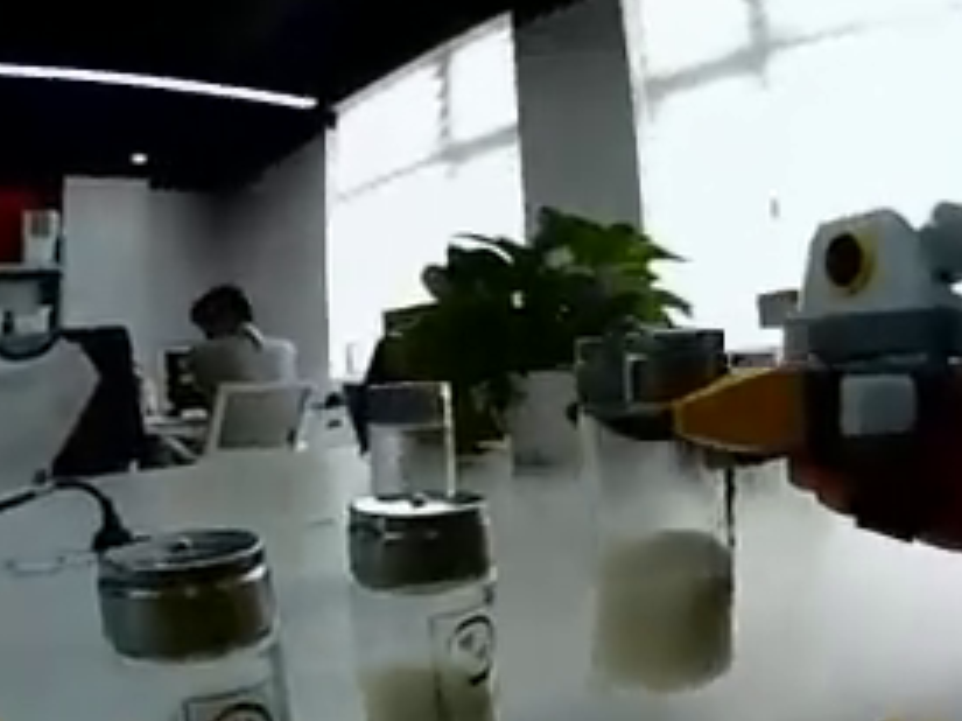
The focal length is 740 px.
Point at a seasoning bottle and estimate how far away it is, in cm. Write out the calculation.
Pixel: (425, 631)
Edges: (355, 645), (494, 636)
Size in pixels = √((494 − 355)² + (645 − 636)²) = 139 px
Physical size ≈ 4.2 cm
Distance from the camera = focal length × physical size / size in pixels = 740 × 4.2 / 139 = 22.4 cm
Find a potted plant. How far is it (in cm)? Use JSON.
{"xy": [501, 320], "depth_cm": 101.1}
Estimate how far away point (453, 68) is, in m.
3.523
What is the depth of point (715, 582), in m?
0.229
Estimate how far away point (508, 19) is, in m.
3.130
